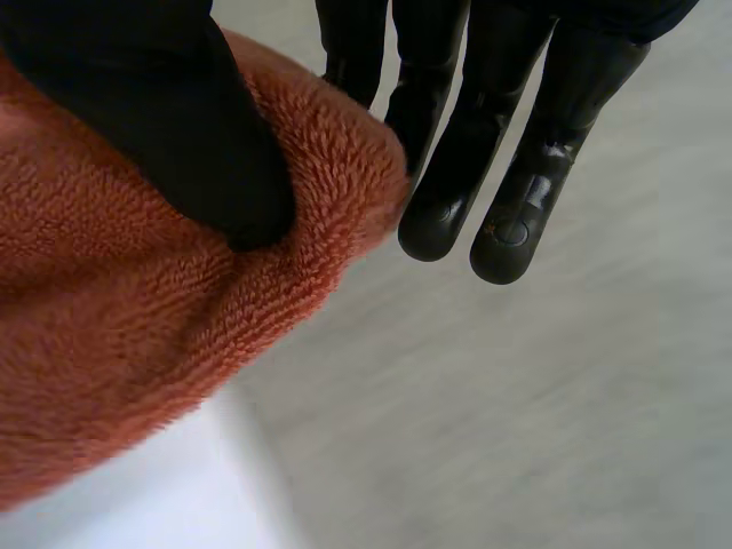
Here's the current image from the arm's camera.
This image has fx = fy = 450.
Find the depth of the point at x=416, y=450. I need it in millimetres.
562 millimetres.
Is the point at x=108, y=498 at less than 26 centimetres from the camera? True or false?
false
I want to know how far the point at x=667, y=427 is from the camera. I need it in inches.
About 19.7 inches.
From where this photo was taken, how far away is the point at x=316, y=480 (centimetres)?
Somewhere near 58.8 centimetres.
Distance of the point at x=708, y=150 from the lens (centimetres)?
I'd say 51.5 centimetres.
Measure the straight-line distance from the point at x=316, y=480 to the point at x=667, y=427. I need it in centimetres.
My estimate is 42.4 centimetres.
